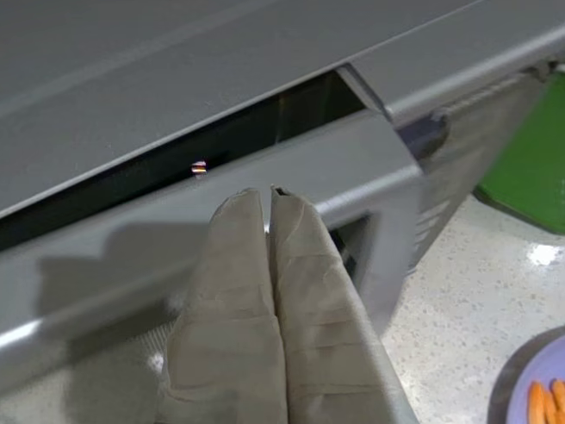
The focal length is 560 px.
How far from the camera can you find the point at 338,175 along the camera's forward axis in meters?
0.189

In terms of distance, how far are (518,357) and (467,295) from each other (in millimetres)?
59

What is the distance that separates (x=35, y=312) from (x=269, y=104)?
0.353 ft

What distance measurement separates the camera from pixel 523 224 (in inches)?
19.64

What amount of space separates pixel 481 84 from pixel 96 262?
15.5 cm

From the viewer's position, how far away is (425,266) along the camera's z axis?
476 mm

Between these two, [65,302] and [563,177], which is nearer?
[65,302]

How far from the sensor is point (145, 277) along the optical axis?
0.171 metres

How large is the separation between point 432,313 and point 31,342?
1.170 feet

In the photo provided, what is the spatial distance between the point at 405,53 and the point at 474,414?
1.032 feet

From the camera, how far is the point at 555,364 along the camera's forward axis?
0.436m

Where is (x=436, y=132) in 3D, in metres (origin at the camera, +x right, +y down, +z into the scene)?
(0.061, -0.032, 0.232)

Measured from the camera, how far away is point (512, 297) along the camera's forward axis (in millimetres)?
467

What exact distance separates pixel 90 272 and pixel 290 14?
12.4 centimetres

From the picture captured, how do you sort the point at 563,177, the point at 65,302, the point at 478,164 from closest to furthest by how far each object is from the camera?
the point at 65,302 < the point at 478,164 < the point at 563,177

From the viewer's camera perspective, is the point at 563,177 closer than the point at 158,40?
No

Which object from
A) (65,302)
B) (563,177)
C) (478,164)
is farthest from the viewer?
(563,177)

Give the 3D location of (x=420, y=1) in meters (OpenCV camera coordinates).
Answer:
(0.051, -0.080, 0.221)

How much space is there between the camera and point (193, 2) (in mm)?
221

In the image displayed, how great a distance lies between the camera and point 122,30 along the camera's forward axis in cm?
21.3

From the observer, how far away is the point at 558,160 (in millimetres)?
522

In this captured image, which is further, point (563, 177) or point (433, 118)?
point (563, 177)

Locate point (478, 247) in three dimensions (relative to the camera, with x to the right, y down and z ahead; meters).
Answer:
(0.163, 0.031, 0.487)
